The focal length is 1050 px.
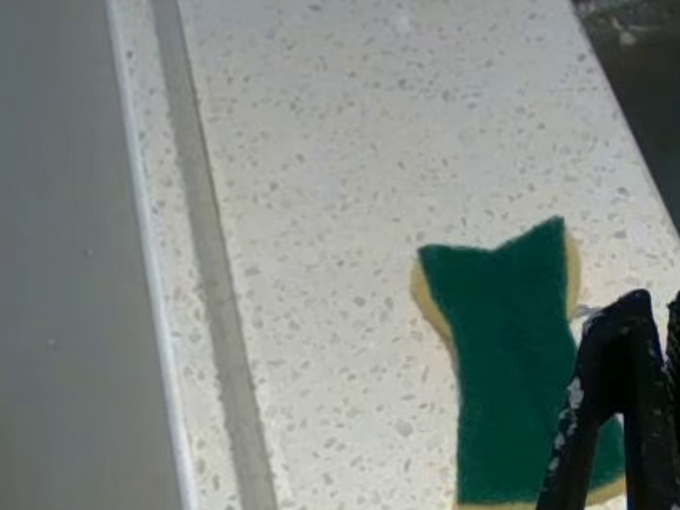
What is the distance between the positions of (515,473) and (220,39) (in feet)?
0.720

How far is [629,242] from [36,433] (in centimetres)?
19.3

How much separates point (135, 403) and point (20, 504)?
8.0 cm

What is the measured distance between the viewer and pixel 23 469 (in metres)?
0.254

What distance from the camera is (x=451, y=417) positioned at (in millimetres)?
331

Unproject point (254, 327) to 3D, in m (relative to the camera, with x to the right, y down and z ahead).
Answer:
(-0.027, 0.025, 0.363)

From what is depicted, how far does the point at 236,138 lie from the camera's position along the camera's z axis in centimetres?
41.2

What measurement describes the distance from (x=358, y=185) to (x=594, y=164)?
0.085m

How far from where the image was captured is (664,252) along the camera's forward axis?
0.341m

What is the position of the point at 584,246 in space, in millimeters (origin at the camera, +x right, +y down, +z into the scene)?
(83, -3, 352)

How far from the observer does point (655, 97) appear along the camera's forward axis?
0.687 m

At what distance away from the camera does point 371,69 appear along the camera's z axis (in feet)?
1.373

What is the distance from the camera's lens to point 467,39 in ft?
1.373

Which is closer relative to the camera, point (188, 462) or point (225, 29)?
point (188, 462)

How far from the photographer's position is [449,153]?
1.276 ft

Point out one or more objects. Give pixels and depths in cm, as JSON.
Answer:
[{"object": "sponge", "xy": [507, 366], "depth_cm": 33.1}]
